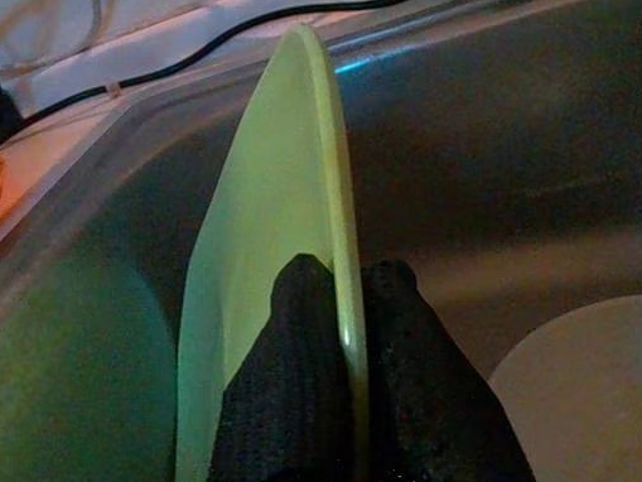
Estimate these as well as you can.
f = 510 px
10 centimeters: is point 380,298 farther than that from the camera? No
Give me the difference in range between point 618,323 and point 380,295, the first being farther. About 19.6 centimeters
Who's closer to the camera, point 327,366 or point 256,115? Point 327,366
what is distance between point 380,295 and point 618,323 About 25.0 centimeters
